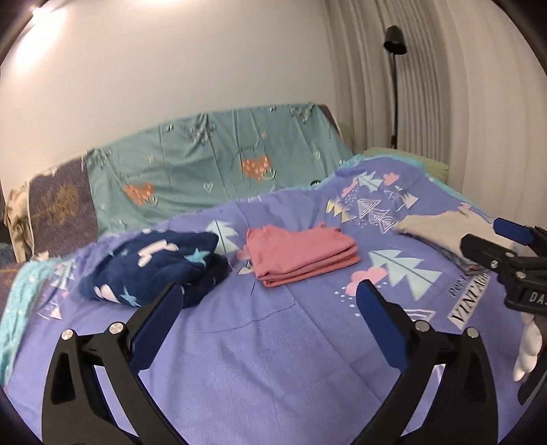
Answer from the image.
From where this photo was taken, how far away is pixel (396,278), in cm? 30 centimeters
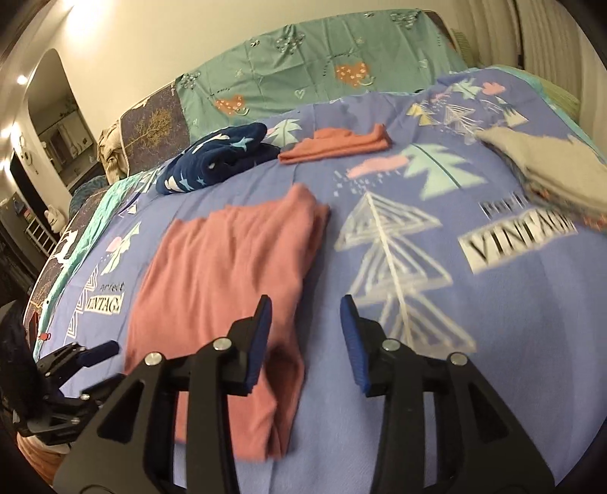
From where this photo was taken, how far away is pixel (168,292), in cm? 22 centimeters
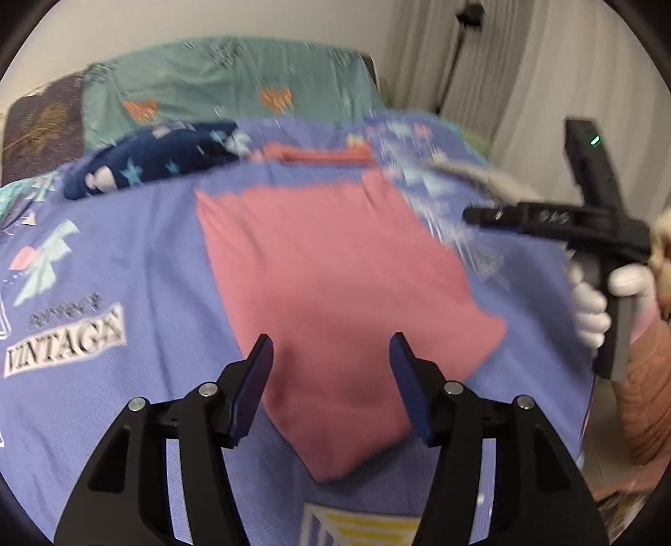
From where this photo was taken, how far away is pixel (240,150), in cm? 55 centimeters
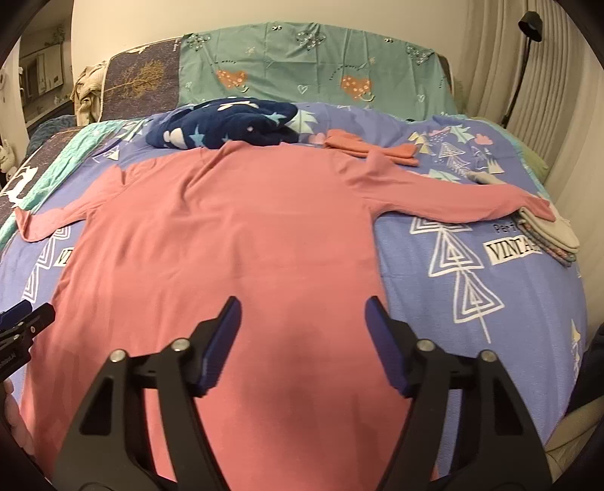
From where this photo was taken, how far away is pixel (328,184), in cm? 31 centimeters
